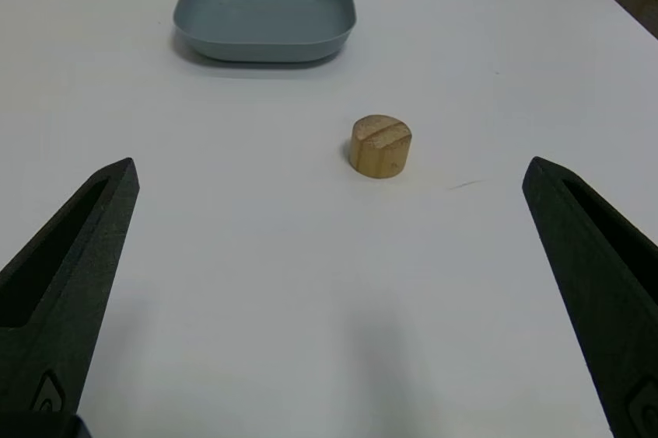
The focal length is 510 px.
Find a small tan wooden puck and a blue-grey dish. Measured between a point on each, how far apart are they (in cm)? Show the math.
Small tan wooden puck: pixel (379, 135), depth ≈ 26.9 cm
Blue-grey dish: pixel (255, 15), depth ≈ 41.5 cm
Difference across the image ≈ 13.9 cm
Depth difference = 41.5 - 26.9 = 14.6 cm
Straight-line distance = √(difference across the image² + depth difference²) = √(13.9² + 14.6²) = 20.2 cm
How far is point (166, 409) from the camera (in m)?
0.183
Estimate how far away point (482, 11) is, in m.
0.439
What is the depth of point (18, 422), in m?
0.056
